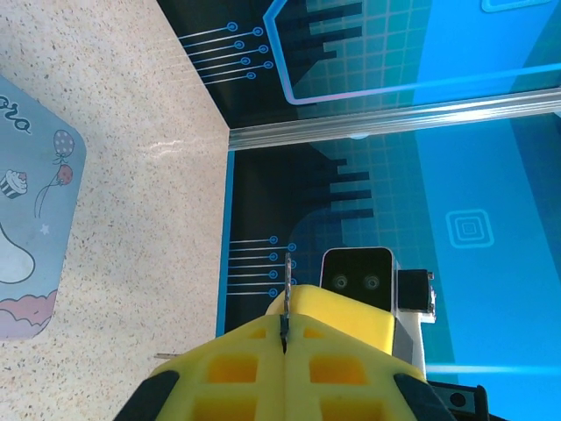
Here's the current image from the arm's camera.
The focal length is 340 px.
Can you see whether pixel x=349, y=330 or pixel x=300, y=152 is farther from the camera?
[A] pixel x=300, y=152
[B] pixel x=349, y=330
[A]
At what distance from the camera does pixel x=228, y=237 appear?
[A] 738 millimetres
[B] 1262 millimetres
[A]
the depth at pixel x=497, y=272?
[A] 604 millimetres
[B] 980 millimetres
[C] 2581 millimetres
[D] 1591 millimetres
[A]
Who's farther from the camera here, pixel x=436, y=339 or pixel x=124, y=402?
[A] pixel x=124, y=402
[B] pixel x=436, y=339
[B]
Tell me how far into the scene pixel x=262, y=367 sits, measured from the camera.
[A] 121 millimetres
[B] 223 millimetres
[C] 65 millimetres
[C]
